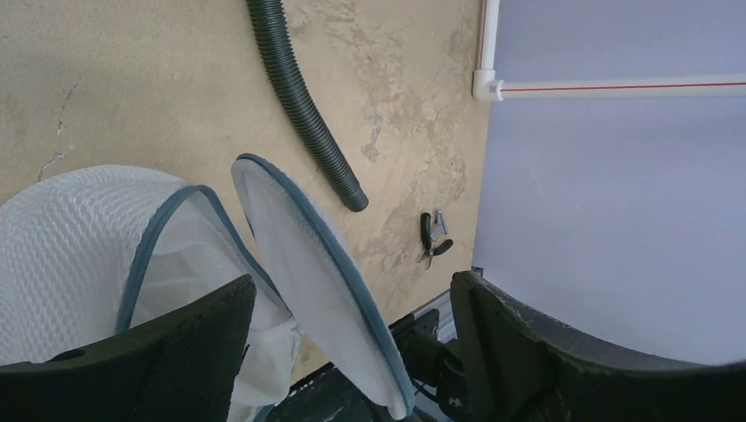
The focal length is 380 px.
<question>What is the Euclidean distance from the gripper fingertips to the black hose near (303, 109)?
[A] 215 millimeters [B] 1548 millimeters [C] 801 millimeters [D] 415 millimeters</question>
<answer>A</answer>
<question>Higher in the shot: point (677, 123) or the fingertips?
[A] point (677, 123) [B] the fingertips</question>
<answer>A</answer>
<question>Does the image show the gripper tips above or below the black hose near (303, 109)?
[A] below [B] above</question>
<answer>A</answer>
